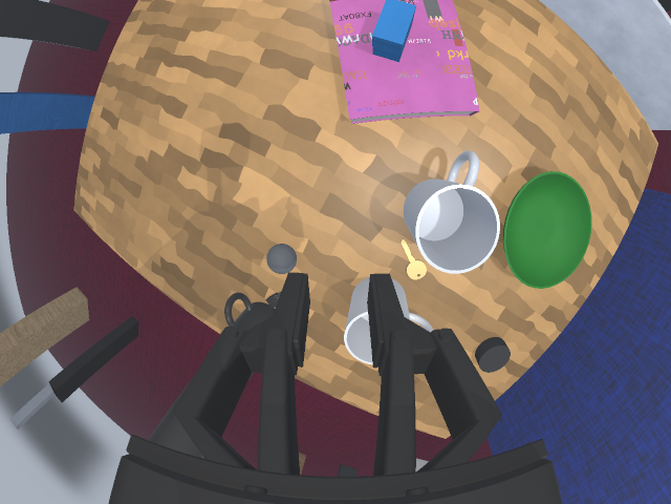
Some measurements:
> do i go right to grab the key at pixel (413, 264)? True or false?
true
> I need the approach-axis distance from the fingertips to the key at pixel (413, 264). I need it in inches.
about 7.2 in
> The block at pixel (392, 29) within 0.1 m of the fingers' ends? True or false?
false
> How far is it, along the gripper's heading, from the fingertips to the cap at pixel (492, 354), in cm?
about 10.6 cm
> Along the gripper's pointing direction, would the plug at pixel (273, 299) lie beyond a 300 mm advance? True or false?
false
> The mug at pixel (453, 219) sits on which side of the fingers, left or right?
right
